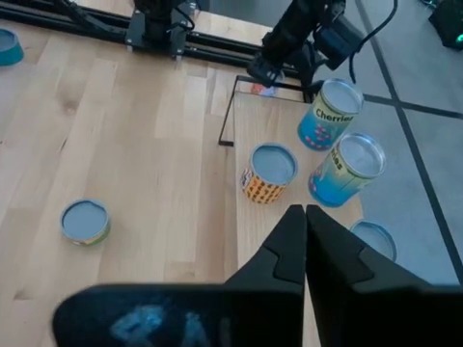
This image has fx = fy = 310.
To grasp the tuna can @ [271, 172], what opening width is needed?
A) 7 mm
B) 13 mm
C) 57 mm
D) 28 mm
C)
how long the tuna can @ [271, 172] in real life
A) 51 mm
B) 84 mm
B)
